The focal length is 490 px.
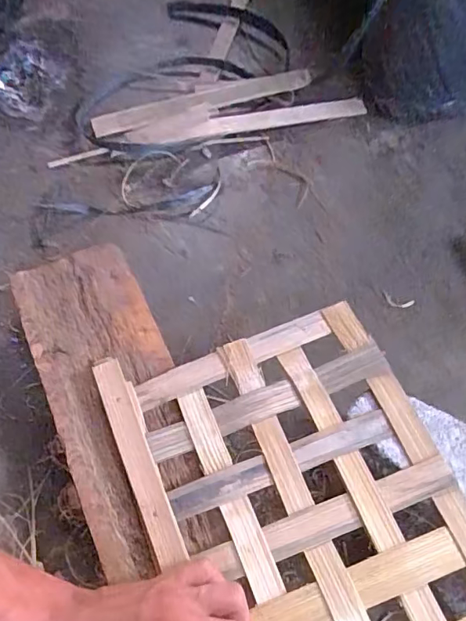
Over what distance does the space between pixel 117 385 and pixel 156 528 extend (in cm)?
12.3

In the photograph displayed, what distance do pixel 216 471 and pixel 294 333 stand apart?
0.14m

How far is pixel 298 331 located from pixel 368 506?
0.16 m

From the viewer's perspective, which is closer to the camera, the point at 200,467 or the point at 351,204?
the point at 200,467

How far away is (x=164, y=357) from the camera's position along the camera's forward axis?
436 mm

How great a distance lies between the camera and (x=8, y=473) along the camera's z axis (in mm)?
422

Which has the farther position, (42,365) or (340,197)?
(340,197)

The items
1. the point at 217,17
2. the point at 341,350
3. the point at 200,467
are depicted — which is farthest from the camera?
the point at 217,17

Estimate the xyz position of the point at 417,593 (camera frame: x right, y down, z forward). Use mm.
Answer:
(128, 195, 296)

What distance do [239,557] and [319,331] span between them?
0.20 m

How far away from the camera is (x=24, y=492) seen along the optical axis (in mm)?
410

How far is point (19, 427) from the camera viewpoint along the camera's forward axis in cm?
45.1

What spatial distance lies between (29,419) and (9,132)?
38.7cm

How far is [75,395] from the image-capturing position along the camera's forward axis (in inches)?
16.33

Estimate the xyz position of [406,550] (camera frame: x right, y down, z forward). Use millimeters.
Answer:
(123, 169, 311)

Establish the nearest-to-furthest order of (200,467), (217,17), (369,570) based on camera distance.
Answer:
(369,570) → (200,467) → (217,17)

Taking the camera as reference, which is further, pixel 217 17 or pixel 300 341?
pixel 217 17

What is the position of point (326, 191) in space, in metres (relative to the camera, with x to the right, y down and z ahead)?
(0.112, -0.130, 0.627)

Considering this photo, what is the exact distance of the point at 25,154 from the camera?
666 millimetres

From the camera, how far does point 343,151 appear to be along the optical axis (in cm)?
66.6

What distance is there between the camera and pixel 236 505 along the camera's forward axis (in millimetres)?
344

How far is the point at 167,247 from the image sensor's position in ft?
1.89

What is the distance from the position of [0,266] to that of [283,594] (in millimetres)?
448
